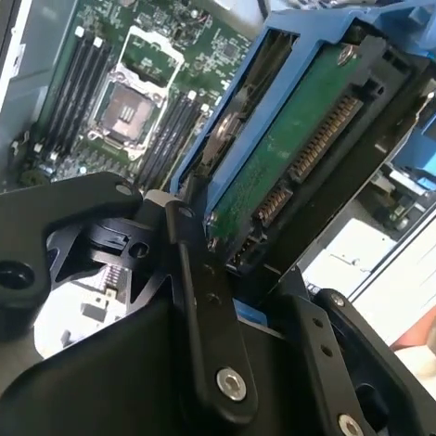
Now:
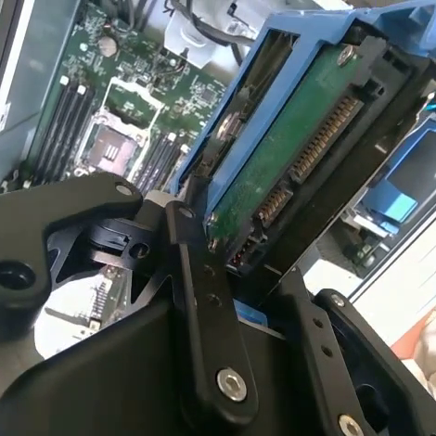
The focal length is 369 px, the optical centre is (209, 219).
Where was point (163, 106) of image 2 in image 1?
[183, 62]
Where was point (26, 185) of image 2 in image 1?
[37, 148]
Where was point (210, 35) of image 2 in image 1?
out of view
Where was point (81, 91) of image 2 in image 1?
[97, 44]
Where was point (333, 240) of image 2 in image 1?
[361, 206]
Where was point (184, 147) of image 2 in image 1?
[204, 106]
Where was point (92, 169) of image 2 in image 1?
[106, 132]
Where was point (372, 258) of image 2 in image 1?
[405, 220]
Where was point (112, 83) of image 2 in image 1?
[131, 33]
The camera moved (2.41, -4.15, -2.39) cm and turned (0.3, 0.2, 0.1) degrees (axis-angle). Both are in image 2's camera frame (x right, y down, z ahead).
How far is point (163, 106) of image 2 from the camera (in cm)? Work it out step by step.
Match in image 1: (183, 62)
Lens distortion: small
Corrected for the turn = (183, 62) rotated by (-0.3, -0.2, -0.1) degrees = (181, 64)
Disparity in y = 64 - 106 = -42 px
Pixels from centre = 64 - 219 = -155 px
Depth = (focal length × move down - pixels from centre × move ahead) / disparity = (369 × (-4.15) - (-155) × (-2.39)) / (-42) = (-1531.35 - 370.45) / (-42) = -1901.8 / (-42) = 45.3 cm
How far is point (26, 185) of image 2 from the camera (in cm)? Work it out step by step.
Match in image 1: (37, 148)
Lens distortion: small
Corrected for the turn = (37, 148) rotated by (-0.3, -0.2, -0.1) degrees = (35, 150)
Disparity in y = 150 - 185 = -35 px
Pixels from centre = 150 - 219 = -69 px
Depth = (focal length × move down - pixels from centre × move ahead) / disparity = (369 × (-4.15) - (-69) × (-2.39)) / (-35) = (-1531.35 - 164.91) / (-35) = -1696.26 / (-35) = 48.5 cm
